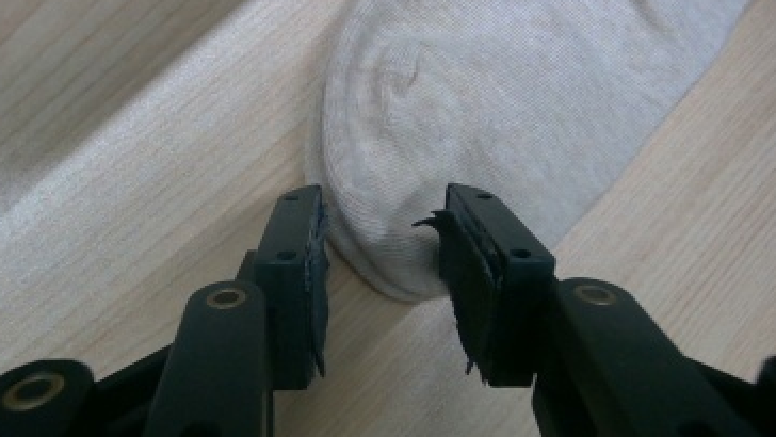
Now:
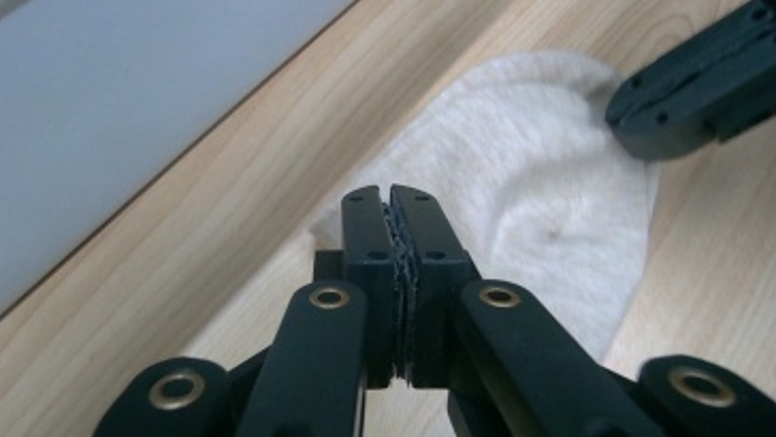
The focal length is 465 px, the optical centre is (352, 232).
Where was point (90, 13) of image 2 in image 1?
out of view
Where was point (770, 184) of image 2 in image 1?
out of view
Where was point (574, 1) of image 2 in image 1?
out of view
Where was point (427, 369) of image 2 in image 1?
on the gripper
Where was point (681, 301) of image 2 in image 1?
[766, 61]
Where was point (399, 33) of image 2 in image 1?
out of view
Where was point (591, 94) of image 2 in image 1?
out of view
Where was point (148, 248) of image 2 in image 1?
out of view
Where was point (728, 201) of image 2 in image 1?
out of view
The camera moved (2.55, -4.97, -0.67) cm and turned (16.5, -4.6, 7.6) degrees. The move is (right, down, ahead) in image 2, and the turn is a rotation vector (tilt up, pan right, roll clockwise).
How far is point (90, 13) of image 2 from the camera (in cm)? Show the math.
In image 1: out of view, so can't triangulate
Estimated depth ~ 8.4 cm
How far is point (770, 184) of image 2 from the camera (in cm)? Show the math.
In image 1: out of view, so can't triangulate
Estimated depth ~ 16.3 cm
